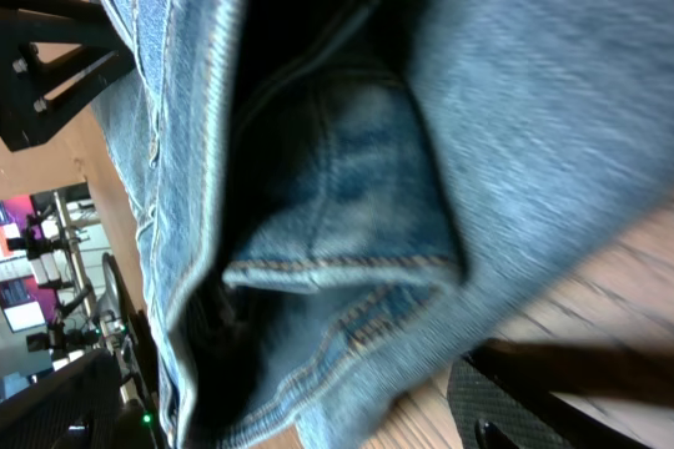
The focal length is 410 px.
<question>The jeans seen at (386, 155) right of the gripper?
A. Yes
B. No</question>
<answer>A</answer>
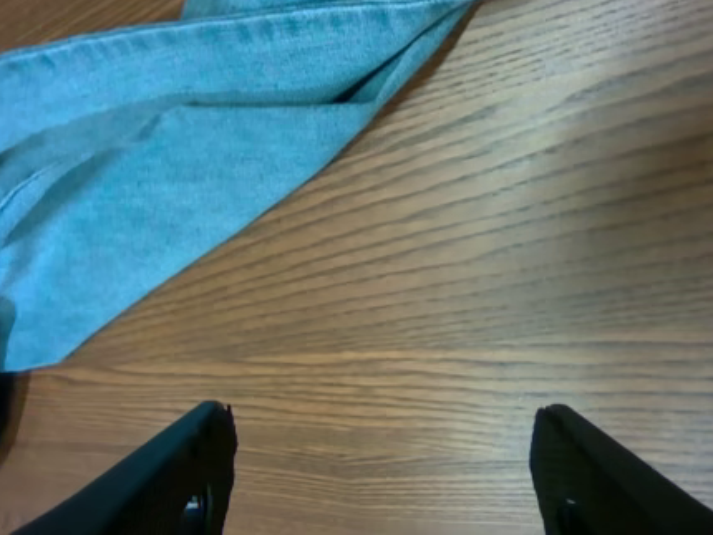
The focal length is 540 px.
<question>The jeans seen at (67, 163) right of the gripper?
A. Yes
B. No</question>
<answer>B</answer>
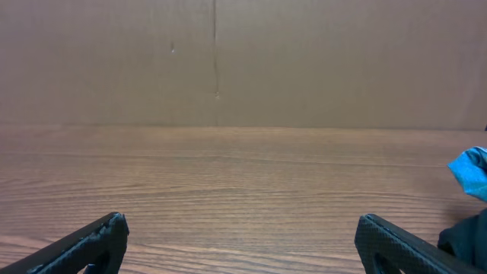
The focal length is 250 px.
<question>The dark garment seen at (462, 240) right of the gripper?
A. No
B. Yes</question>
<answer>B</answer>
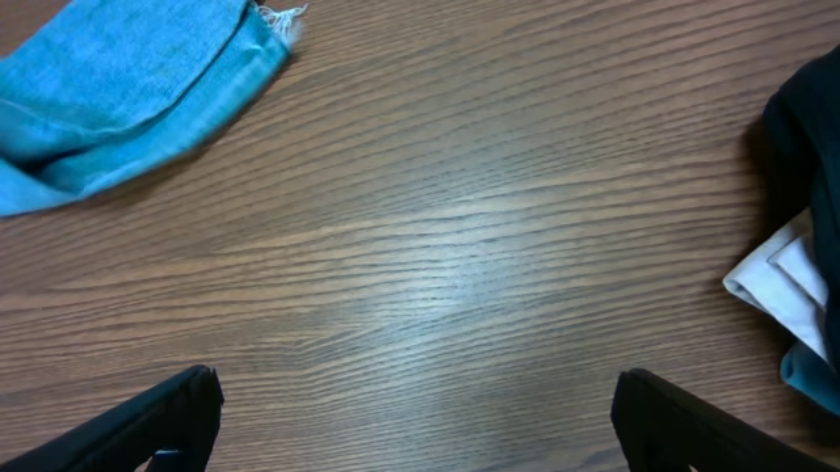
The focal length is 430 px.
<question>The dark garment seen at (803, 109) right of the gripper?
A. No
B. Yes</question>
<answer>B</answer>
